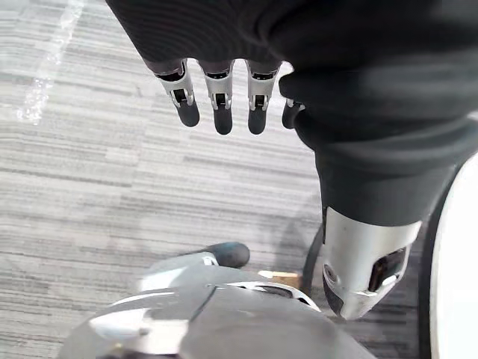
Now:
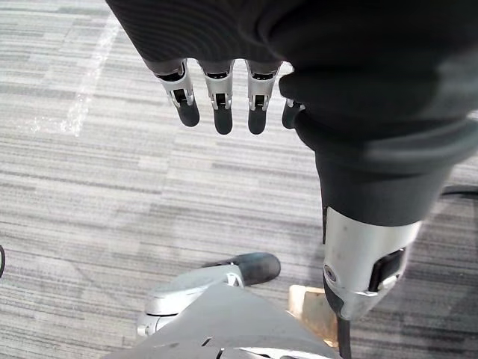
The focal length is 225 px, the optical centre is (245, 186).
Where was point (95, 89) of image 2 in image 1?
[57, 75]
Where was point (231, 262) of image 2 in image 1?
[203, 251]
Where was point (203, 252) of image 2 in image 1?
[175, 244]
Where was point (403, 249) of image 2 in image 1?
on the gripper
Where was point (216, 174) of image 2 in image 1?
[188, 168]
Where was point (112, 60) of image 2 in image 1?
[75, 45]
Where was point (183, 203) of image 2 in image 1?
[154, 196]
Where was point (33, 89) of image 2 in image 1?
out of view
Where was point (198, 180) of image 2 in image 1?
[170, 173]
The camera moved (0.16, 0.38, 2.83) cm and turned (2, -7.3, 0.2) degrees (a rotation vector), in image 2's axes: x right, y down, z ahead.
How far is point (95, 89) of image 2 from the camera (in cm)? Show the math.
Same point in image 1: (57, 75)
Lens distortion: small
Corrected for the turn = (57, 75) rotated by (-2, 7.3, -0.2) degrees = (103, 94)
Disparity in x = 103 − 95 = 8 px, too small to triangulate
Depth by eye ≈ 72.4 cm
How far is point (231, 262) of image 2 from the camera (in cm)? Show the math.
Same point in image 1: (203, 251)
Lens distortion: small
Corrected for the turn = (203, 251) rotated by (-2, 7.3, -0.2) degrees = (232, 259)
Disparity in y = 259 − 262 = -3 px, too small to triangulate
Depth by eye ≈ 53.3 cm
